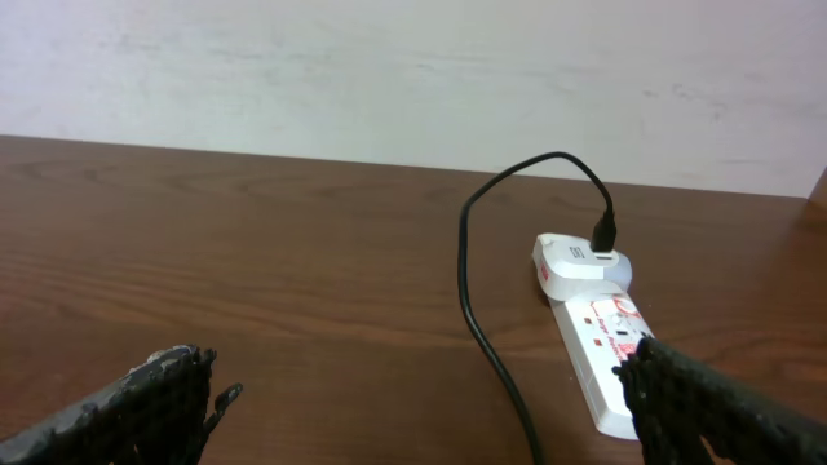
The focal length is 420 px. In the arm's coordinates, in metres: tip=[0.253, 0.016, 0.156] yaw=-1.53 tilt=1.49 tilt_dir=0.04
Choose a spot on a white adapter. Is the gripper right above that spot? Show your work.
White adapter: at (584, 277)
Where the gripper would land: below the image
Gap right in the image: about 0.140 m
Gap up in the image: about 0.205 m
Image right, in the arm's axes = (cos(yaw), sin(yaw)) = (cos(-1.53), sin(-1.53)) = (0.041, -0.999)
Image up, in the arm's axes = (-sin(yaw), cos(yaw)) = (0.999, 0.041)
Move = gap right * image right + gap up * image up = 0.140 * (0.041, -0.999) + 0.205 * (0.999, 0.041) = (0.211, -0.131) m
Target = tip + move = (0.253, 0.016) + (0.211, -0.131) = (0.464, -0.115) m
Distance to move = sqrt(0.211^2 + (-0.131)^2) = 0.248 m
Lined up (within 0.02 m)? 0.248 >= 0.02, so no
